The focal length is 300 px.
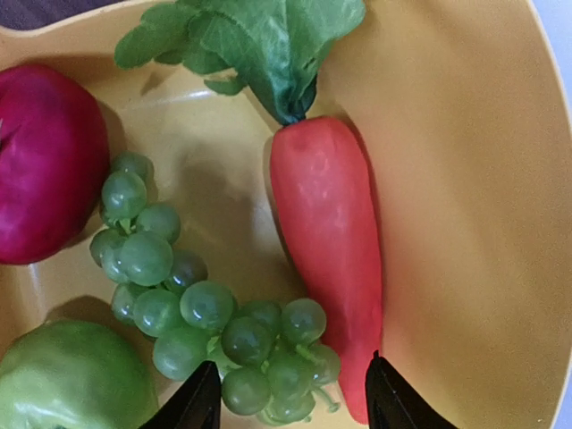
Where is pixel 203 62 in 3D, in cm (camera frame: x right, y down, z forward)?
(-3.7, -6.4, 11.6)

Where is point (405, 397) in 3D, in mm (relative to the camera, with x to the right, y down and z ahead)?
(29, 47, 64)

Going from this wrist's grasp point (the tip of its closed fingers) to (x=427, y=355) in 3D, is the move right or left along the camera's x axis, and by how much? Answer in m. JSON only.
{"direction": "right", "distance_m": 0.050}

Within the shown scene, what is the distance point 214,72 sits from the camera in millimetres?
124

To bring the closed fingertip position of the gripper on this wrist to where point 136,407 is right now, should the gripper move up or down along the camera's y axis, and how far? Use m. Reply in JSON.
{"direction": "down", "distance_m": 0.019}

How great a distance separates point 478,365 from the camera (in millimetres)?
72

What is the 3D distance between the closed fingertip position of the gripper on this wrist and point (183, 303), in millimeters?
46

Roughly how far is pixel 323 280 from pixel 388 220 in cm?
3.6

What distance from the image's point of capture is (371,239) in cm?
12.2

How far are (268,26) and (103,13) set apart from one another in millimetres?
59

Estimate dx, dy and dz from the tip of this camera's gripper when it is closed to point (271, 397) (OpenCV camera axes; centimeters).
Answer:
(-0.9, 1.2, 0.3)

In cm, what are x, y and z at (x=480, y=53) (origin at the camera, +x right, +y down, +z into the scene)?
(4.2, -3.6, 5.2)

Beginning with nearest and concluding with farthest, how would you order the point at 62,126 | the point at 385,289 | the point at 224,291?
the point at 62,126, the point at 224,291, the point at 385,289

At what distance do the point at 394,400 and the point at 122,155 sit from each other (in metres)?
0.138

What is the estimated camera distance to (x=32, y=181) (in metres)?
0.072

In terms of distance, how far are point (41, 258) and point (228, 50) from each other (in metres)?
0.111

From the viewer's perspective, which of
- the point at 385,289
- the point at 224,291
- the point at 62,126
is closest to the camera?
the point at 62,126

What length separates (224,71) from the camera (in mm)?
127

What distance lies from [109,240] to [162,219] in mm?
27

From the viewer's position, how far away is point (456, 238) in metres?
0.077

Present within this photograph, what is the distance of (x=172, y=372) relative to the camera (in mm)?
89

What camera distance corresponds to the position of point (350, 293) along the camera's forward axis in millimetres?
123

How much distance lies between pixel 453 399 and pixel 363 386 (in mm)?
59

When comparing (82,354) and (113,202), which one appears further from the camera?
(113,202)

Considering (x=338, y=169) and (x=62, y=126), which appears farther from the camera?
(x=338, y=169)

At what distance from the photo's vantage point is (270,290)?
149mm
